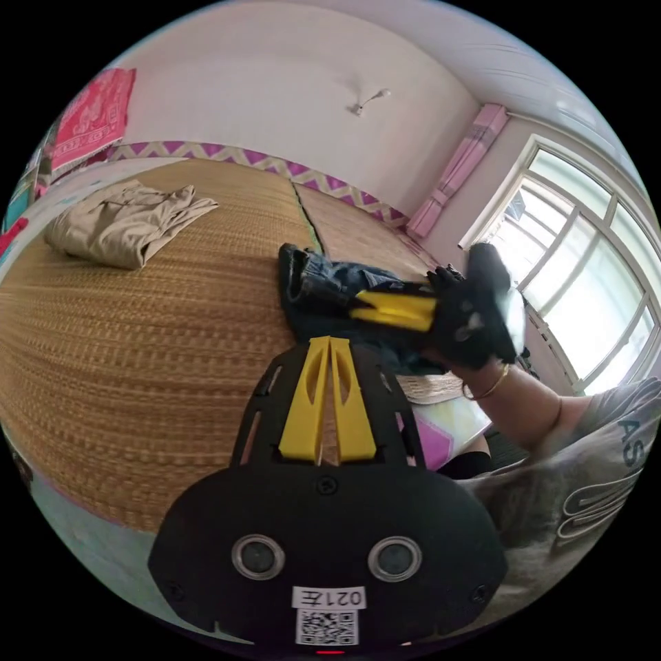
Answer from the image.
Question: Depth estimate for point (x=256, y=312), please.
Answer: Its depth is about 39.3 cm.

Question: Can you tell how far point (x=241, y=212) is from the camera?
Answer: It's 71.9 cm away.

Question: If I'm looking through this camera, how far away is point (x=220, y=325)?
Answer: Roughly 33.3 cm.

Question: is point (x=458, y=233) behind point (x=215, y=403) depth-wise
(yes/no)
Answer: Yes

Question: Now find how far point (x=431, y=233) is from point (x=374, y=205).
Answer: It comes to 106.9 cm.

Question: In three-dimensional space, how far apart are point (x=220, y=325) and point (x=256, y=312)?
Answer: 8.4 cm or so.

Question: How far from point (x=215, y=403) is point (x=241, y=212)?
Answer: approx 84.7 cm

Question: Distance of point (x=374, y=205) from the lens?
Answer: That's 281.2 cm.

